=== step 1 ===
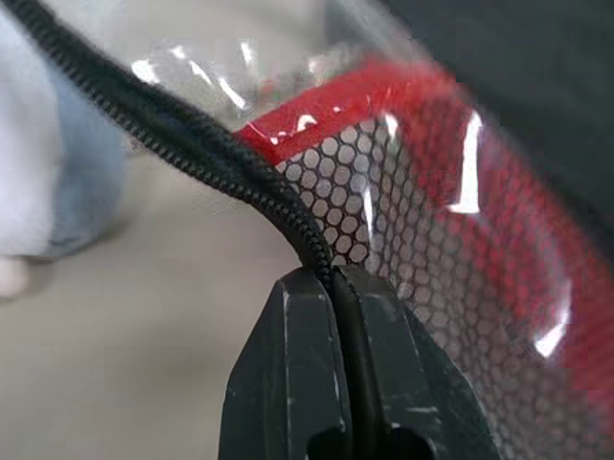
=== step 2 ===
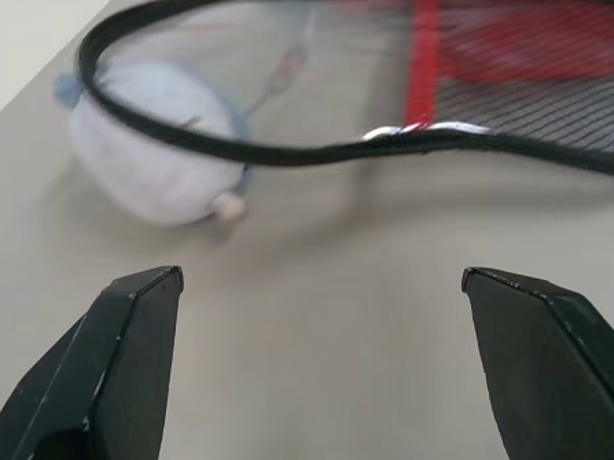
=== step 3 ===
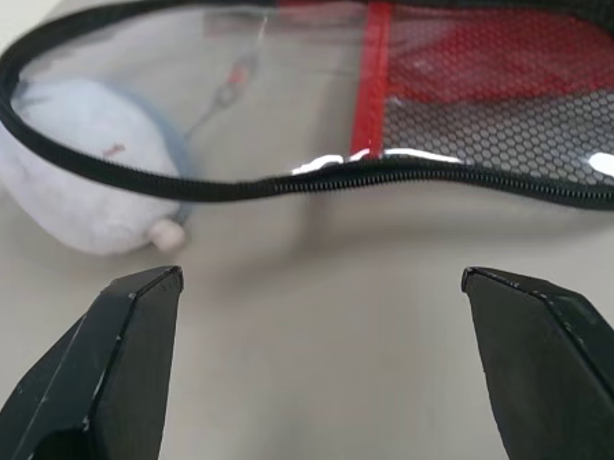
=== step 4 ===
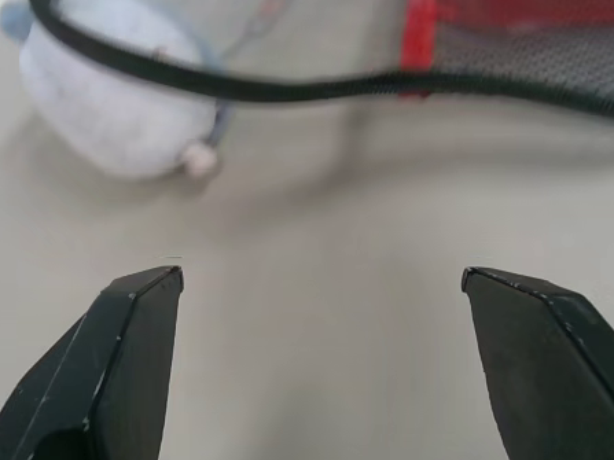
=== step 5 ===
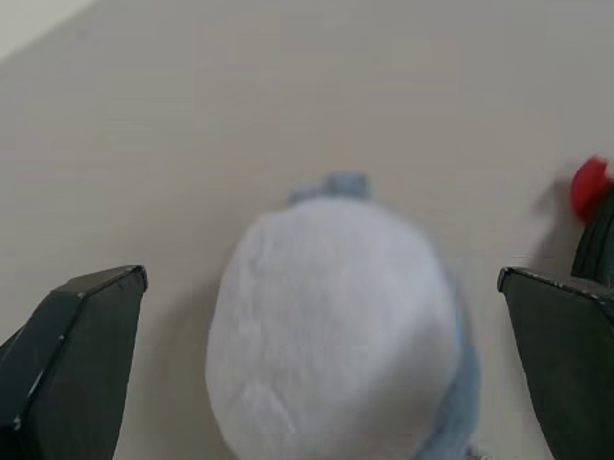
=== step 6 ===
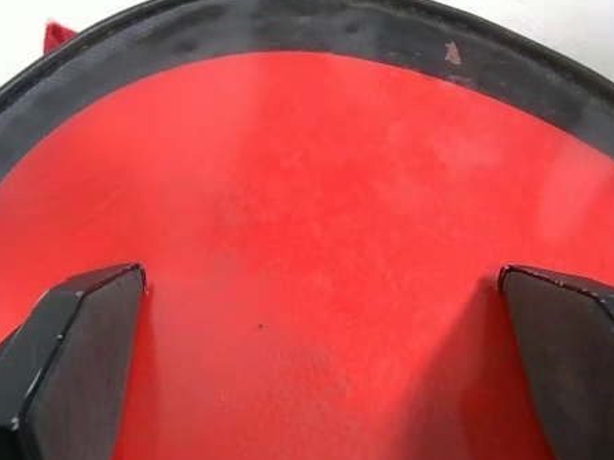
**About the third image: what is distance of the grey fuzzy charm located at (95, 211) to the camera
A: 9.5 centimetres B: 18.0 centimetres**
B

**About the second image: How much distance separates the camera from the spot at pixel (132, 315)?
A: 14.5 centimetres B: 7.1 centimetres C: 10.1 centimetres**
B

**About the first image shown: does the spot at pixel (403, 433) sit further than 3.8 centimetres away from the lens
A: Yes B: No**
A

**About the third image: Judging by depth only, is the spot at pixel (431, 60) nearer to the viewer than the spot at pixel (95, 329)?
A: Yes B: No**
B

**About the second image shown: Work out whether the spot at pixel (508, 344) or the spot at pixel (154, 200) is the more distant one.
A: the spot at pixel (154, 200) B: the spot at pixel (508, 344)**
A

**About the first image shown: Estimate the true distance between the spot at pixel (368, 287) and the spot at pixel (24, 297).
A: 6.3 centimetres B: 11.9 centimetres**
B

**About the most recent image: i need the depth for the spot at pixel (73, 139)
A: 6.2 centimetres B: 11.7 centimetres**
B

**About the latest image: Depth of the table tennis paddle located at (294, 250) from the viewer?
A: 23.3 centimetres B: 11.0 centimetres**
B

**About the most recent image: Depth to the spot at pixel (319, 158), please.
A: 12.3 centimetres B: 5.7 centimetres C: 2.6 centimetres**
A

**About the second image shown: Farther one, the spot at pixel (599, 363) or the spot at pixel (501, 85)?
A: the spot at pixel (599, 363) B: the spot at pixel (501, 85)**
B

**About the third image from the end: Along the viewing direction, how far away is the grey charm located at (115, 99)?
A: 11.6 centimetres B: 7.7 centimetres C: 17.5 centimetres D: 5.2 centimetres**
C

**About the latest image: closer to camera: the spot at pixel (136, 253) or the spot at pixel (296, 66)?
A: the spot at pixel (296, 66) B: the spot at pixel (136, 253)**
B

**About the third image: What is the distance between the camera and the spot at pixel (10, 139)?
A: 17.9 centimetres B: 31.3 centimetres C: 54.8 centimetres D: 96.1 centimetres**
A

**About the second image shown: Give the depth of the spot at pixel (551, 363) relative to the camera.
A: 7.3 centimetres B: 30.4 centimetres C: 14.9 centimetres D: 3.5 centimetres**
A

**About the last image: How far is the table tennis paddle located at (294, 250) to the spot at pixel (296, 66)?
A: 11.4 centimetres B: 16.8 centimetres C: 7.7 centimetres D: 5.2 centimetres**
D

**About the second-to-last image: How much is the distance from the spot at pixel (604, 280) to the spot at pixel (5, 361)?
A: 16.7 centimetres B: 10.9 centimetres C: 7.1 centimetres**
A

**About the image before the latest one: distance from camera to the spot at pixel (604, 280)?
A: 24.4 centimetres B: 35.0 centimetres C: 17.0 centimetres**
C

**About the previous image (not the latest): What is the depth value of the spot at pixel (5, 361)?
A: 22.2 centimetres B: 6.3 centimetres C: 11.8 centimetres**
B

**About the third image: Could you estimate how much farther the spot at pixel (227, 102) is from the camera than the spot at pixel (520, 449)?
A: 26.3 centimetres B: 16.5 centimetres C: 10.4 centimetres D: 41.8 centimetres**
B

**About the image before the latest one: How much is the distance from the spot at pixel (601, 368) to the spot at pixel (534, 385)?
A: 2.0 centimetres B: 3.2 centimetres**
A

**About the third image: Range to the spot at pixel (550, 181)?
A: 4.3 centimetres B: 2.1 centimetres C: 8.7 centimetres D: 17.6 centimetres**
D

